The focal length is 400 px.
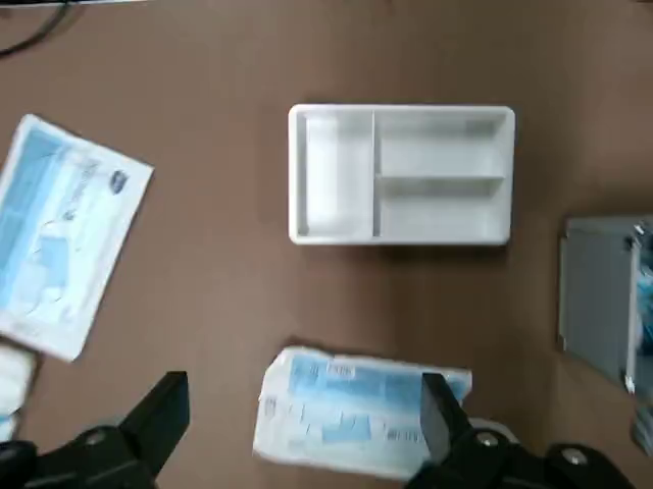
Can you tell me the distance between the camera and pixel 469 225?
454mm

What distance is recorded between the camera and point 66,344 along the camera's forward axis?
461mm

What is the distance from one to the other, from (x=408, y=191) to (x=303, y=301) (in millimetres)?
175

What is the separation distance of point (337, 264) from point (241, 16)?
0.962 ft

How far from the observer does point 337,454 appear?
47.2 cm

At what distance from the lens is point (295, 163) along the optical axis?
415 mm

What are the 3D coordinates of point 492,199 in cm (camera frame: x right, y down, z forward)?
(18.4, -5.7, 44.3)

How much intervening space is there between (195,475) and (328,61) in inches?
20.35

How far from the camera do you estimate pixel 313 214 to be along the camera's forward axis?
450mm

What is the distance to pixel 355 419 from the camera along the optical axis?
0.465 metres

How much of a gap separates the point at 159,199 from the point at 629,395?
60.9cm

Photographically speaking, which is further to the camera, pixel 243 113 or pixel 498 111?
pixel 243 113

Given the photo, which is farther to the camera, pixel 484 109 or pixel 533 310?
pixel 533 310

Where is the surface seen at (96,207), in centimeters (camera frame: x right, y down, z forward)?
(-26.0, -4.8, 44.1)

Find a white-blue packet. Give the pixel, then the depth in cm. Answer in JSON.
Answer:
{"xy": [357, 413], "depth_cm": 46.4}

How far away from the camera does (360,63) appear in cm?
43.6

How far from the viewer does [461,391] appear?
471mm
